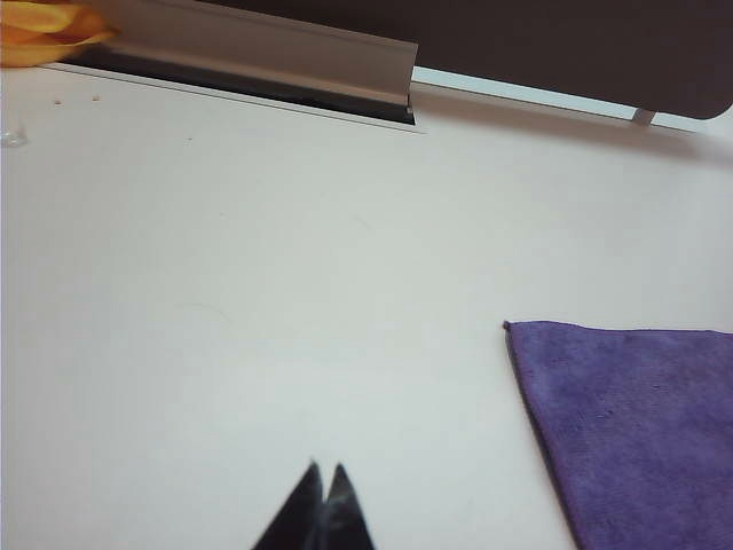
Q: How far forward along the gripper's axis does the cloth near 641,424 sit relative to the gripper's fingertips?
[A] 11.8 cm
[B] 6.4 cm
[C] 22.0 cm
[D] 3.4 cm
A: [A] 11.8 cm
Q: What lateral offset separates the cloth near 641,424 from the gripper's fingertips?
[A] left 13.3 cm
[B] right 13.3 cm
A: [B] right 13.3 cm
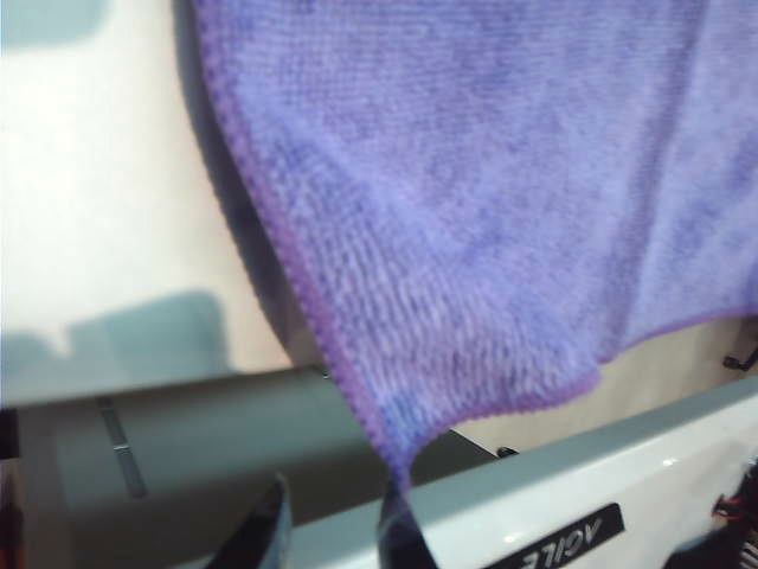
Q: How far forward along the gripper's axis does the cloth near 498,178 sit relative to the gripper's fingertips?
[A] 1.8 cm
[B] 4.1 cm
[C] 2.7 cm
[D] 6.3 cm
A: [D] 6.3 cm
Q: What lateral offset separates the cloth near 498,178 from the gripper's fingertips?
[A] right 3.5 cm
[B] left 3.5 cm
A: [A] right 3.5 cm
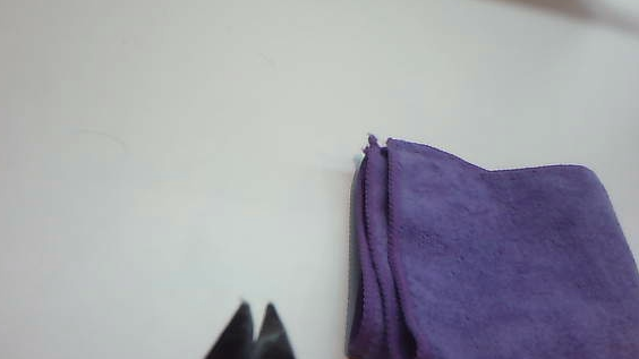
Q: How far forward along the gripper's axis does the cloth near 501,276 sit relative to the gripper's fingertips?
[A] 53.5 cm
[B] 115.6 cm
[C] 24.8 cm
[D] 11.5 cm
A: [D] 11.5 cm
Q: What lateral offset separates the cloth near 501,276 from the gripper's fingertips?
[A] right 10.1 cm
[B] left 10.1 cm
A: [A] right 10.1 cm
